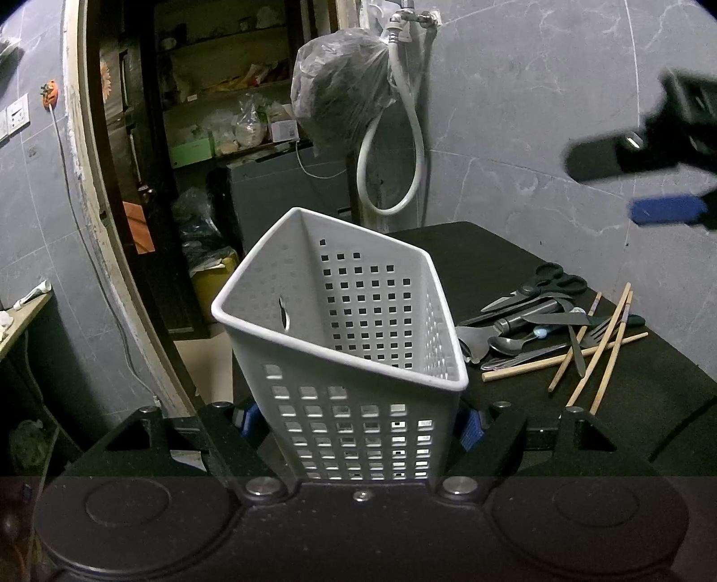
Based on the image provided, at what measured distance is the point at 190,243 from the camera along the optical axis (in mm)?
1504

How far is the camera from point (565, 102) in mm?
333

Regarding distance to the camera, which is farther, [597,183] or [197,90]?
[197,90]

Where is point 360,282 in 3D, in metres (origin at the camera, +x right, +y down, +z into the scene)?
(-0.001, -0.017, 0.191)

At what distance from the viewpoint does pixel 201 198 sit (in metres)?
1.58

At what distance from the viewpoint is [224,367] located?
147.4cm

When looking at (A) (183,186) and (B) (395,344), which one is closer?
(B) (395,344)

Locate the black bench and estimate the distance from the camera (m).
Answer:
(493, 254), 0.517 m

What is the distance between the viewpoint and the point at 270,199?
42.51 inches

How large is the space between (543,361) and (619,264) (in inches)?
8.04

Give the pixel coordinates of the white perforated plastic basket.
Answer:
[345, 340]

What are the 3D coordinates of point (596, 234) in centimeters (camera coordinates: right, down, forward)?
(32.1, -10.8, 37.1)

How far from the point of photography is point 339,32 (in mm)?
487

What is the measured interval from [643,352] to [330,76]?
65.2 cm

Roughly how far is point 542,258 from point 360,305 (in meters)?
0.43

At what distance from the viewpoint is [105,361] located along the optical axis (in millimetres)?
778

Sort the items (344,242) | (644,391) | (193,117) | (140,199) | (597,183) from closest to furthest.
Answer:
(344,242) < (644,391) < (597,183) < (140,199) < (193,117)

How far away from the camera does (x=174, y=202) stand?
1.50 meters

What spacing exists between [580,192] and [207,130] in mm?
1913
